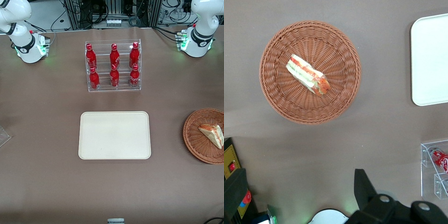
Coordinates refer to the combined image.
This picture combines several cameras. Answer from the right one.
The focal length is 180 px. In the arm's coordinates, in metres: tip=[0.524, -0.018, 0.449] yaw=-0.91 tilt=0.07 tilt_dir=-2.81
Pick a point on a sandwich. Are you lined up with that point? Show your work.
Sandwich: pixel (308, 74)
Going straight down, the gripper lands at: (314, 98)
Gap right in the picture ≈ -0.011 m
Gap up in the picture ≈ 0.076 m
Picture right, in the arm's axes = (cos(yaw), sin(yaw)) = (cos(-0.91), sin(-0.91)) = (0.614, -0.790)
Picture up, in the arm's axes = (-sin(yaw), cos(yaw)) = (0.790, 0.614)
Move = gap right · picture right + gap up · picture up = -0.011 · (0.614, -0.790) + 0.076 · (0.790, 0.614) = (0.053, 0.055) m
New position = tip + move = (0.524, -0.018) + (0.053, 0.055) = (0.577, 0.037) m
Length of the move = √(0.053² + 0.055²) = 0.076 m
Lined up (within 0.02 m)? 0.076 ≥ 0.02, so no
